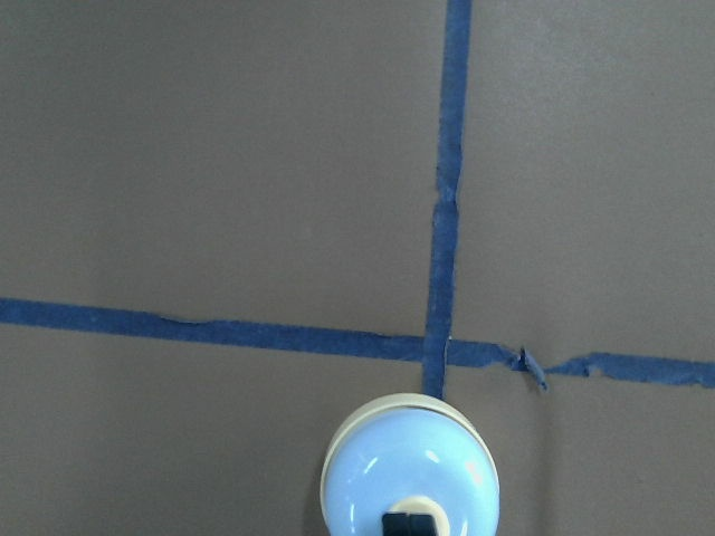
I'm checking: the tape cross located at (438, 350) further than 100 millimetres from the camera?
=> yes
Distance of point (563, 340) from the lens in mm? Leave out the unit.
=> 202
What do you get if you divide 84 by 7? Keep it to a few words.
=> 12
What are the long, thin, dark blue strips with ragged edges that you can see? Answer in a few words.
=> Strips of blue tape
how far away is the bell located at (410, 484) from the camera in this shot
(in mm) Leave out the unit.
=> 163
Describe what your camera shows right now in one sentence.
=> A shiny, light blue domed object with a pale rim sits at the bottom of a plain grey-brown surface marked with crossing strips of dark blue tape.
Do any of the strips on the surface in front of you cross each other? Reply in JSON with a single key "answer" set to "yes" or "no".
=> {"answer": "yes"}
